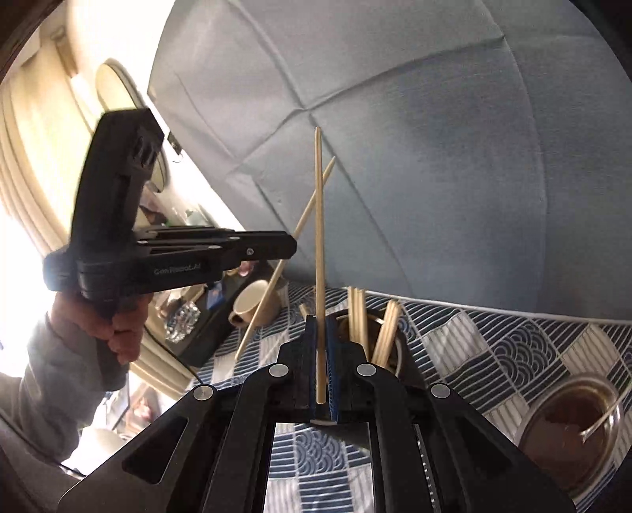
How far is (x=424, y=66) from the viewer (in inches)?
4.86

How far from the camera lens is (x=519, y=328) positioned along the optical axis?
0.22 meters

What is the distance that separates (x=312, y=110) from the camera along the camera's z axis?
21.7 cm

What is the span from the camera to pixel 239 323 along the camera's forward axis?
54.3 centimetres

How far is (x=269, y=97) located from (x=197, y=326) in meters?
0.54

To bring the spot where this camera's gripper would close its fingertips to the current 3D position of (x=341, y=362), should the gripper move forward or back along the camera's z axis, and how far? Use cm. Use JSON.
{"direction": "back", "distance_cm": 4.3}

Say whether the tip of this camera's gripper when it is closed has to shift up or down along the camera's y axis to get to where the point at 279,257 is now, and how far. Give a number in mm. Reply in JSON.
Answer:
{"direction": "up", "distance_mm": 40}

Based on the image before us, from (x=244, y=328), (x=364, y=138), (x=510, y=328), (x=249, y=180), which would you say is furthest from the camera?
(x=244, y=328)

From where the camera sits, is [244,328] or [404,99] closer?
[404,99]

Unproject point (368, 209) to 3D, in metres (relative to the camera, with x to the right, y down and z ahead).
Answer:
(0.063, -0.063, 0.281)

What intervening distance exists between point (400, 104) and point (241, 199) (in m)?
0.38

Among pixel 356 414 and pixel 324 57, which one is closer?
pixel 356 414

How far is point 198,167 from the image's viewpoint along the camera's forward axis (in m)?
0.48

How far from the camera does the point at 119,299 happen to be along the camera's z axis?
4.75 inches

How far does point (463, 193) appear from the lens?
0.19 meters

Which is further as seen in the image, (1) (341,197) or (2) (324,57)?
(1) (341,197)

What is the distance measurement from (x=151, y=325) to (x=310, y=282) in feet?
2.83

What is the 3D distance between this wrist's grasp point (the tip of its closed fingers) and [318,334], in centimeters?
1.6

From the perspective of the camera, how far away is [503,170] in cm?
14.4

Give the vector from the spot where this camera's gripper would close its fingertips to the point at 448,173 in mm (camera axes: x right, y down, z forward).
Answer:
(117, -116, 53)

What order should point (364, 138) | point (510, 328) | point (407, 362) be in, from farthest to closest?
point (510, 328) → point (364, 138) → point (407, 362)

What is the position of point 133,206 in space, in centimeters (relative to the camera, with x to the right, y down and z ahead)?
(-12.2, -3.7, 12.6)

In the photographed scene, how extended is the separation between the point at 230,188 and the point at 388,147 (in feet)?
1.18

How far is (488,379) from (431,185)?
9.15 inches

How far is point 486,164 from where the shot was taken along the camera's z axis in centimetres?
15.2

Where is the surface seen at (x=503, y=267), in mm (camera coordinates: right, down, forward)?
(206, 5, 210)

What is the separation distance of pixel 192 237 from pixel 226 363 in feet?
1.38
